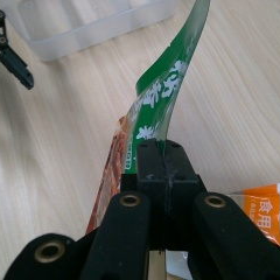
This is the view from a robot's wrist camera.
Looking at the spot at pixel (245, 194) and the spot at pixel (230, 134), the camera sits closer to the spot at pixel (245, 194).
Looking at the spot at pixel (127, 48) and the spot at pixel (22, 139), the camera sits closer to the spot at pixel (22, 139).
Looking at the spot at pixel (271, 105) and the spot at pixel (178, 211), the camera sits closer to the spot at pixel (178, 211).
